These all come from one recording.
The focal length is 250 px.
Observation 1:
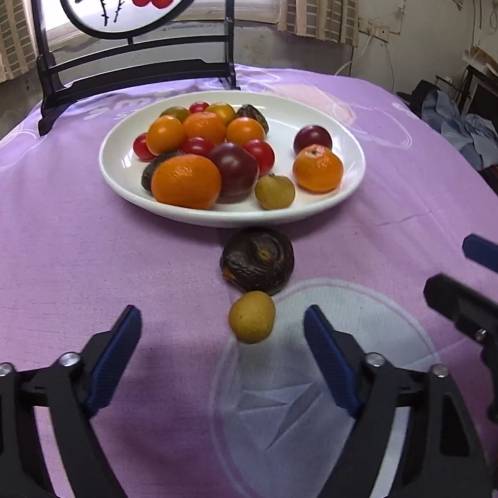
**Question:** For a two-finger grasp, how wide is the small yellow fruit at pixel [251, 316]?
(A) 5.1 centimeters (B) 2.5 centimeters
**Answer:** (B) 2.5 centimeters

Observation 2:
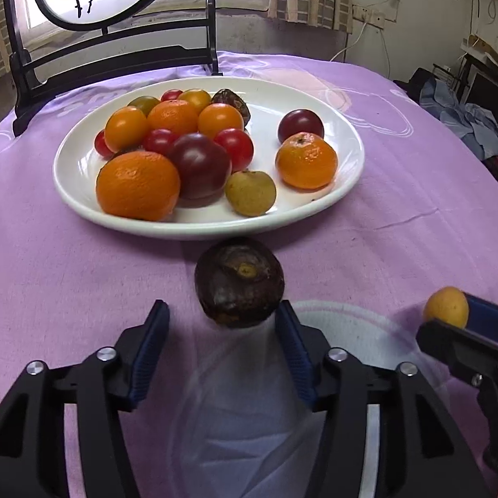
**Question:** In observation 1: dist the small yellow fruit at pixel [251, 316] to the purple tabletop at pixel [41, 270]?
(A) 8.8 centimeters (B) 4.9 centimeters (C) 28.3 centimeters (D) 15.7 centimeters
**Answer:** (D) 15.7 centimeters

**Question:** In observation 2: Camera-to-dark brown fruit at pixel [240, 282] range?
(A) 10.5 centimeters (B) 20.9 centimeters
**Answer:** (A) 10.5 centimeters

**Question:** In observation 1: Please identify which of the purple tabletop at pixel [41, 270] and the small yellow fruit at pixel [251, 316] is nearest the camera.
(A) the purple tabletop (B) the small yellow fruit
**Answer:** (B) the small yellow fruit

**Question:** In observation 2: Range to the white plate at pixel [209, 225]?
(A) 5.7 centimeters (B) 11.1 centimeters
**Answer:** (B) 11.1 centimeters

